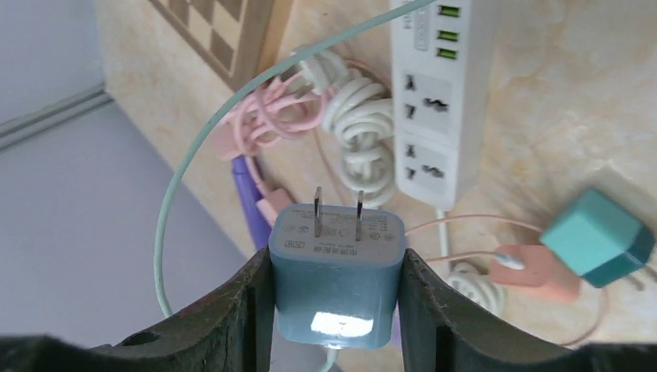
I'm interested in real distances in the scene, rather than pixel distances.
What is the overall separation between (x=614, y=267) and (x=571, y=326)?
0.106 meters

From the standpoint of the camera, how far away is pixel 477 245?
0.325 metres

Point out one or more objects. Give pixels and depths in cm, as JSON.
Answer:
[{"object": "prongs", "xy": [318, 217], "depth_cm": 13.2}, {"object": "power strip", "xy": [442, 90], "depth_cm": 23.2}, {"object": "blue plug", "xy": [338, 257], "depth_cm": 12.3}]

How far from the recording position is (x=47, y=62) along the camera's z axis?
67.1 cm

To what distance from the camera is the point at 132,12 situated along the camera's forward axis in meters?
0.530

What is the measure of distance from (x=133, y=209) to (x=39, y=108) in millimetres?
233

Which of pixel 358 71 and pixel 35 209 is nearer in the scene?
pixel 358 71

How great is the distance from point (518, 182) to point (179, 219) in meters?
0.692

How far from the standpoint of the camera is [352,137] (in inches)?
11.69

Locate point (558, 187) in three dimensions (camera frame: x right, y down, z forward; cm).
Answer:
(14.3, 0.1, 24.7)

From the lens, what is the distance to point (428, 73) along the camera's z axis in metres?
0.233

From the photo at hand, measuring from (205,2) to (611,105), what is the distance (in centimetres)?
31.5

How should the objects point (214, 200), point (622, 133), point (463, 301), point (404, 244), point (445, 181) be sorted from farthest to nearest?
point (214, 200), point (445, 181), point (622, 133), point (404, 244), point (463, 301)

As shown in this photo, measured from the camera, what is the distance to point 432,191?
0.282 m

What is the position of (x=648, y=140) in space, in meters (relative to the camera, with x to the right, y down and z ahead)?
(0.161, -0.023, 0.197)

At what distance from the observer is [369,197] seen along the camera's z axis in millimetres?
321

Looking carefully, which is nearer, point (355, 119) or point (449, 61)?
point (449, 61)

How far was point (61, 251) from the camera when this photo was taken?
72.4cm
